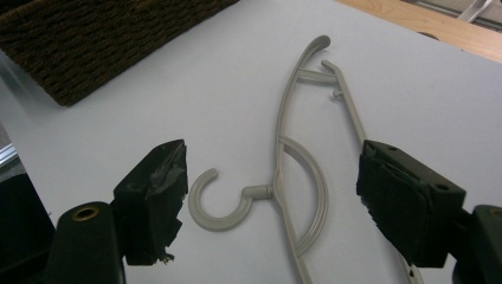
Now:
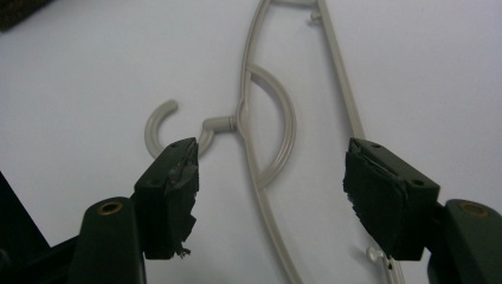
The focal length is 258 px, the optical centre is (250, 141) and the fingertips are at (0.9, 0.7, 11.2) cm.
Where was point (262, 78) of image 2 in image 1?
[293, 149]
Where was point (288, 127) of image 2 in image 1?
[321, 194]
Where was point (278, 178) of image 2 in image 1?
[315, 245]
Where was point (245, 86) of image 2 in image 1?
[279, 156]
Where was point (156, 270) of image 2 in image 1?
out of view
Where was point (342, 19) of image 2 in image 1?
[361, 95]
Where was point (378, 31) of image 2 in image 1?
[394, 106]
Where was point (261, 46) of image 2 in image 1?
[290, 120]
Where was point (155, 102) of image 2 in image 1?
[198, 171]
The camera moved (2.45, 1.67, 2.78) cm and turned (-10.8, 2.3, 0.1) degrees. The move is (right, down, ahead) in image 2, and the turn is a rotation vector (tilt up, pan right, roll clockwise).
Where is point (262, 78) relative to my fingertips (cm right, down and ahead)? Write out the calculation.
Match in image 1: (293, 149)
Lens distortion: small
Without the rotation = (293, 149) rotated by (10.8, -2.3, -0.1) degrees = (283, 100)
Disparity in y = 100 - 78 = 22 px
Pixels from centre = 100 - 141 = -41 px
Depth = (focal length * move down - pixels from centre * move ahead) / disparity = (258 * 1.67 - (-41) * 2.78) / 22 = (430.86 - (-113.98)) / 22 = 544.84 / 22 = 24.8 cm
Right of the camera = (x - centre x) * depth / focal length = (262 - 250) * 24.8 / 258 = 1.2 cm
Down from the camera = (y - centre y) * depth / focal length = (78 - 141) * 24.8 / 258 = -6.1 cm
From the fingertips = (right, down, depth) - fingertips = (1.2, -6.1, 24.8) - (0.9, 0.7, 11.2) = (0.3, -6.8, 13.6) cm
Between the fingers? no
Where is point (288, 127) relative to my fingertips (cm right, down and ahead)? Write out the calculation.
Match in image 1: (321, 194)
Lens distortion: small
Without the rotation = (321, 194) rotated by (10.8, -2.3, -0.1) degrees = (309, 144)
Disparity in x = 309 - 288 = 21 px
Pixels from centre = 309 - 250 = 59 px
Depth = (focal length * move right - pixels from centre * move ahead) / disparity = (258 * 2.45 - 59 * 2.78) / 21 = (632.1 - 164.02) / 21 = 468.08 / 21 = 22.3 cm
Right of the camera = (x - centre x) * depth / focal length = (288 - 250) * 22.3 / 258 = 3.3 cm
Down from the camera = (y - centre y) * depth / focal length = (127 - 141) * 22.3 / 258 = -1.2 cm
From the fingertips = (right, down, depth) - fingertips = (3.3, -1.2, 22.3) - (0.9, 0.7, 11.2) = (2.4, -1.9, 11.1) cm
Between the fingers? no
